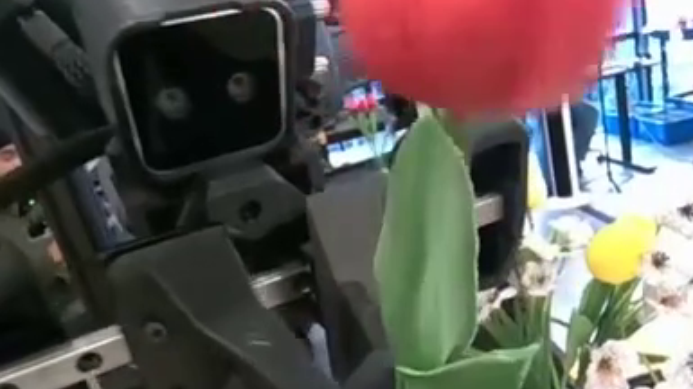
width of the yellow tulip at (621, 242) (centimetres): 3.5
